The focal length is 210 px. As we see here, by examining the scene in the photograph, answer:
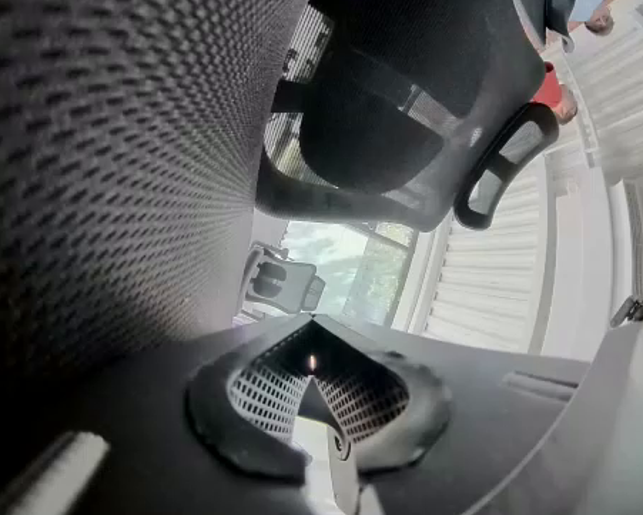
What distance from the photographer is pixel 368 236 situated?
3123 millimetres

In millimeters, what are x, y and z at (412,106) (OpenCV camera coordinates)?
(140, -218, 254)

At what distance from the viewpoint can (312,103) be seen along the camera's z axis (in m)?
0.252

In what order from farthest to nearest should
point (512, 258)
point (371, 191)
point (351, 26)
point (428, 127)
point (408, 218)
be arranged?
point (512, 258)
point (408, 218)
point (371, 191)
point (428, 127)
point (351, 26)

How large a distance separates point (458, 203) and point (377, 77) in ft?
1.389

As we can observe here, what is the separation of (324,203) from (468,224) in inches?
17.12

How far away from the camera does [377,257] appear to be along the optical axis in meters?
2.930

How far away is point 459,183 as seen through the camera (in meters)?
0.482

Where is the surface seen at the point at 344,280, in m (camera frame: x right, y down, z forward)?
(0.324, 0.330, 3.103)

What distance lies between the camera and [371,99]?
24.2cm

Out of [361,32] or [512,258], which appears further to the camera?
[512,258]

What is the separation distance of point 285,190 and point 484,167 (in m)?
0.497

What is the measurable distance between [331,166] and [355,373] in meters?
0.303

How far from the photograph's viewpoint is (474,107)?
28.5cm

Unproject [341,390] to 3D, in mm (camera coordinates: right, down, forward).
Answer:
(9, 61, 95)

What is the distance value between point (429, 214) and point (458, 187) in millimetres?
108

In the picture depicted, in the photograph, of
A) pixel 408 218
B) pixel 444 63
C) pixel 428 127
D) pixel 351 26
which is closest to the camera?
pixel 351 26

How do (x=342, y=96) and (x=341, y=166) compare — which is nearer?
(x=342, y=96)

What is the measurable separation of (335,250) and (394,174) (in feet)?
8.780

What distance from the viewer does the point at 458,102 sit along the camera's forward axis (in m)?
0.262

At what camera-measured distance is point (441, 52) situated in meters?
0.182

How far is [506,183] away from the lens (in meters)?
0.481

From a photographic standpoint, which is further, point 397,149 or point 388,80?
point 397,149
